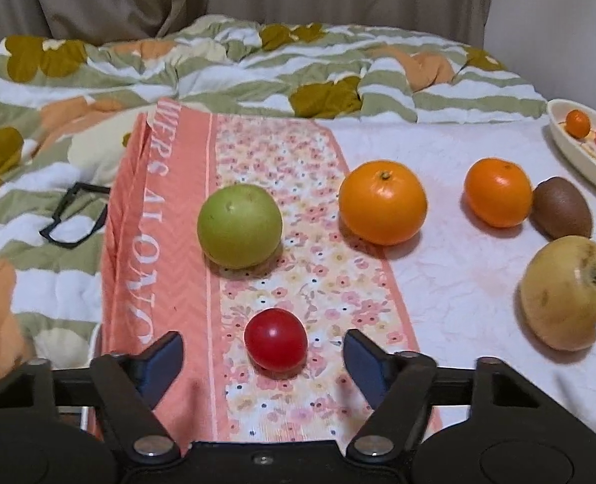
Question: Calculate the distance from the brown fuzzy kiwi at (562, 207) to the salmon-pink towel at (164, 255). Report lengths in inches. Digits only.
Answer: 11.8

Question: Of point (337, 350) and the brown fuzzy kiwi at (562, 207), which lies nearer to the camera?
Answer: point (337, 350)

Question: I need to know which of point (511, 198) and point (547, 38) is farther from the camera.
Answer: point (547, 38)

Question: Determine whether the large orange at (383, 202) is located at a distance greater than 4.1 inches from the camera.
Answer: Yes.

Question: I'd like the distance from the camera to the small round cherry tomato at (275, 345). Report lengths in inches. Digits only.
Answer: 7.0

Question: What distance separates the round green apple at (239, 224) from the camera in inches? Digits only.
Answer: 8.2

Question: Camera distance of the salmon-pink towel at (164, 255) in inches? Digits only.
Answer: 9.4

